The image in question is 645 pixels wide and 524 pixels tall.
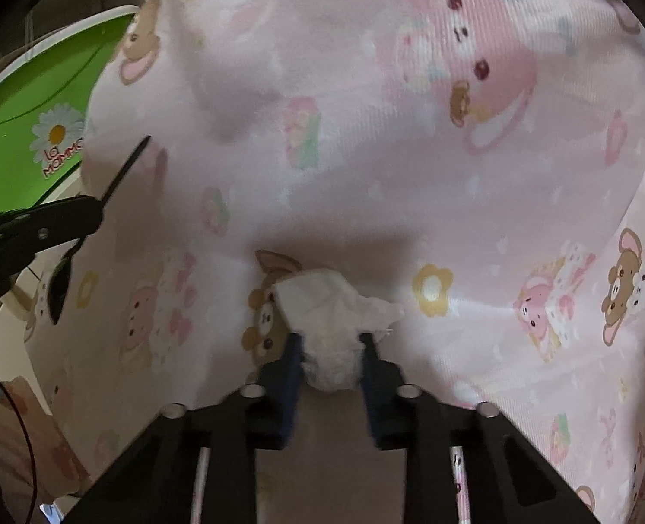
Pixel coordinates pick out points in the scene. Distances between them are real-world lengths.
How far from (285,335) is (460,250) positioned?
0.103 meters

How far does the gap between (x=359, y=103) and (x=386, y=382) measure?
0.103 metres

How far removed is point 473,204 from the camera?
0.101 metres

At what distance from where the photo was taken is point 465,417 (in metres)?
0.063

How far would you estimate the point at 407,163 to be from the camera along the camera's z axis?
97 mm

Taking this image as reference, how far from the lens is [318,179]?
115 millimetres

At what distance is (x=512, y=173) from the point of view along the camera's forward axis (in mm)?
84

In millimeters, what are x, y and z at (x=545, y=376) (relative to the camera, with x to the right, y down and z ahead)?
(137, 70, 109)

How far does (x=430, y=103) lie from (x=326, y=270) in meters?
0.099

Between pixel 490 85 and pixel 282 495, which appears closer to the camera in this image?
pixel 490 85

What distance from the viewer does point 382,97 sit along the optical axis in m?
0.082

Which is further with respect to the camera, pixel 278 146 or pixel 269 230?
pixel 269 230

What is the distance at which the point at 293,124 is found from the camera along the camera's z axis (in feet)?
0.346

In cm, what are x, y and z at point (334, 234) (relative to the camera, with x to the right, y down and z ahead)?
(0.6, -1.4, 13.6)

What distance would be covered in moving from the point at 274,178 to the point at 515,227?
0.121 meters

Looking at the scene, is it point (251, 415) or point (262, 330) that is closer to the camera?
point (251, 415)

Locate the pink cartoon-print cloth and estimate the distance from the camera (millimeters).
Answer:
[417,196], 107 millimeters

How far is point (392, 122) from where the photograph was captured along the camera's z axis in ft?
0.285
